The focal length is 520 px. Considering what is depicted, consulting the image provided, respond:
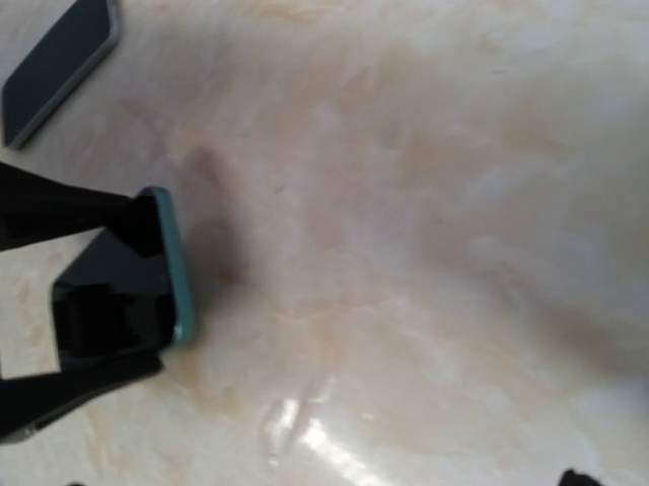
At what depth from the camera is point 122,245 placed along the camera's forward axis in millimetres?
232

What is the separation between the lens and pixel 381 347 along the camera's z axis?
0.626 ft

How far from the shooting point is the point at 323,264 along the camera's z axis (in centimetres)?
20.9

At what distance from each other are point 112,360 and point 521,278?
0.183 meters

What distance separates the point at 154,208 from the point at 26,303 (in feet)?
0.629

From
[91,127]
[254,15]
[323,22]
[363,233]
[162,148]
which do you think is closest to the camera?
[363,233]

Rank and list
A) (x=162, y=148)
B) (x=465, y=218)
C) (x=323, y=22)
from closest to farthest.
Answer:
(x=465, y=218) < (x=323, y=22) < (x=162, y=148)

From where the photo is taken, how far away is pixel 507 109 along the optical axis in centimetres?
17.7

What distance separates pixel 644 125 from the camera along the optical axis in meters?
0.151

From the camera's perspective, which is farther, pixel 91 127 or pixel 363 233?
pixel 91 127

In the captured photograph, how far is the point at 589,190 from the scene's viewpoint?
0.159m

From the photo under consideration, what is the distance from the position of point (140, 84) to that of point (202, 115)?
0.065 meters

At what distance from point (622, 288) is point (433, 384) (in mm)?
72

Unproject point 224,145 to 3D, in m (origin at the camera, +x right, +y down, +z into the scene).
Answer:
(-0.046, -0.048, 0.249)

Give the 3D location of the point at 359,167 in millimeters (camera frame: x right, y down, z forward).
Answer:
(16, -31, 207)

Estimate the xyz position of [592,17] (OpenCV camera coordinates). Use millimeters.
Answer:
(98, -81, 164)

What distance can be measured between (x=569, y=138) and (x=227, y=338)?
0.164 m

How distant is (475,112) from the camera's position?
0.184m

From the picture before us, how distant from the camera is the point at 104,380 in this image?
0.196m

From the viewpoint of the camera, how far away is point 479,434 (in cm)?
16.7

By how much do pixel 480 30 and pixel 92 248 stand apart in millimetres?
208

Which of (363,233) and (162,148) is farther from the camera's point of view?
(162,148)

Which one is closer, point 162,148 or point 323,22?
point 323,22
